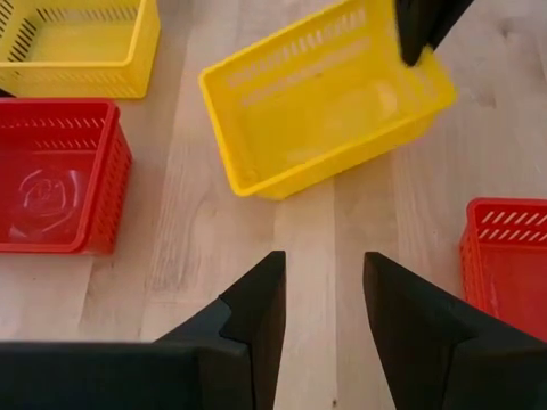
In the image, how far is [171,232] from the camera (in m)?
0.293

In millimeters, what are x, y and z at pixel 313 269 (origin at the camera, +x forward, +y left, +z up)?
(271, -30, -47)

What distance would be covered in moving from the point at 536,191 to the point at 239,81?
243 mm

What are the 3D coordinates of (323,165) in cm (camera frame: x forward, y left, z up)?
(24.1, -3.3, 2.6)

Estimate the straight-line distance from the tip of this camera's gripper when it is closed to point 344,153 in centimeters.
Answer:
14.1

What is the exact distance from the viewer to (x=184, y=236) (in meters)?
0.291

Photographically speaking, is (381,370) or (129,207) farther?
(129,207)

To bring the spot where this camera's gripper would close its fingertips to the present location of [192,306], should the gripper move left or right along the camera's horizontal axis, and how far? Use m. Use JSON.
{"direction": "left", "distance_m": 0.074}

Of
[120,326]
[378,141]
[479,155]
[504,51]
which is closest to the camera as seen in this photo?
[378,141]

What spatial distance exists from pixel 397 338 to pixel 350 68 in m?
0.247

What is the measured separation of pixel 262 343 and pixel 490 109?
1.054 feet

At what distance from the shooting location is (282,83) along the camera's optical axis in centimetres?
28.7

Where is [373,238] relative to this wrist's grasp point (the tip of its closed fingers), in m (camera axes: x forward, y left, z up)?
(0.167, -0.060, -0.005)

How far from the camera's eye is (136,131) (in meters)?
0.332

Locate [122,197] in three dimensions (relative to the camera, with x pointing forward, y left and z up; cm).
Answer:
(30.2, 12.1, 0.6)

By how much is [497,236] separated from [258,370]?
0.245 metres

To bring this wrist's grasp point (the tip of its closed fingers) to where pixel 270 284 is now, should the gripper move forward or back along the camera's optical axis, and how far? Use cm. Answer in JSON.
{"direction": "back", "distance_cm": 2.6}

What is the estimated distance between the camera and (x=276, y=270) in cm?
9.2

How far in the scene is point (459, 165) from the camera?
0.291m

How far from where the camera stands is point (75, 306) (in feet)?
0.911

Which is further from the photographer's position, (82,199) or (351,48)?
(82,199)

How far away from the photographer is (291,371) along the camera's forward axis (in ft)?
0.810

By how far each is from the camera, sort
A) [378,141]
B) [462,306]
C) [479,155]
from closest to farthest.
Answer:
1. [462,306]
2. [378,141]
3. [479,155]

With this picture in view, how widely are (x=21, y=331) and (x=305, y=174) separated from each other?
23.7 centimetres

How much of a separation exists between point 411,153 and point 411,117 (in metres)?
0.083

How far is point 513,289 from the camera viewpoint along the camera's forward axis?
0.821ft

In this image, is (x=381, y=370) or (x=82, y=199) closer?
(x=381, y=370)
